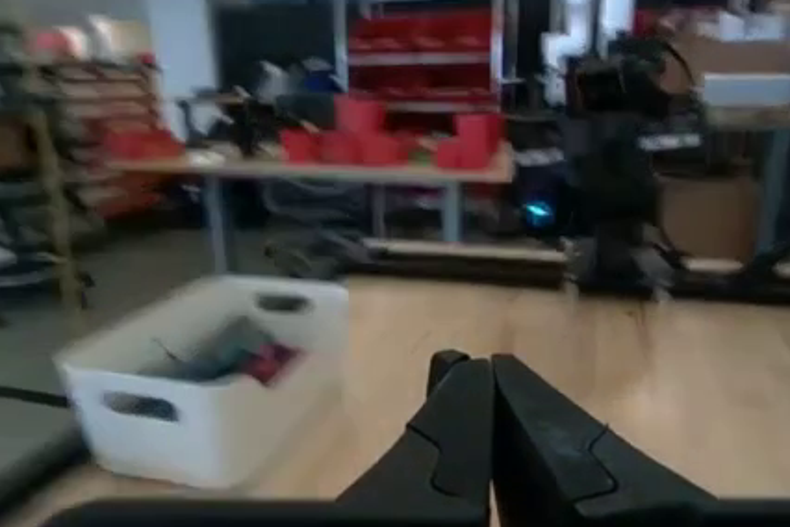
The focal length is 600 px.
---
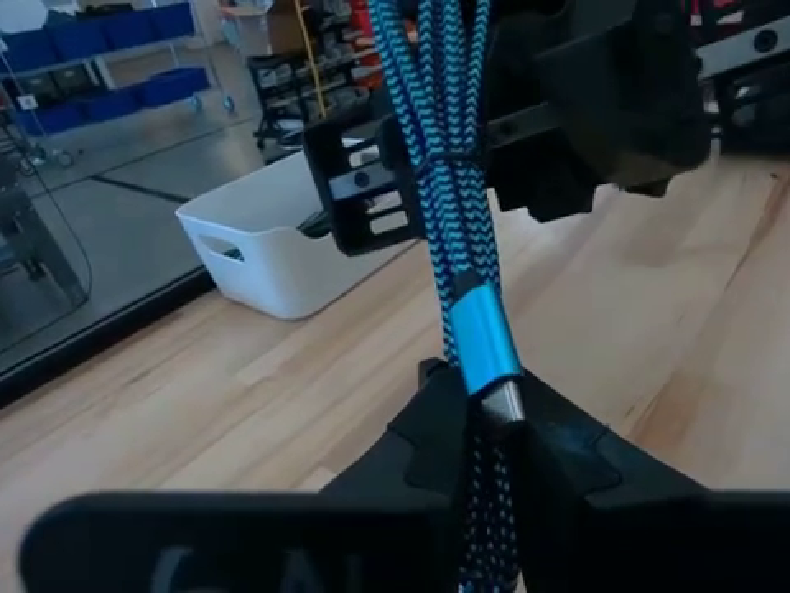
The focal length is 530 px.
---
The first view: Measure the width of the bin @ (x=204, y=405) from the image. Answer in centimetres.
Roughly 21.4 cm.

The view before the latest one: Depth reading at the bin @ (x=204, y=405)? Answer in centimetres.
I'd say 37.2 cm.

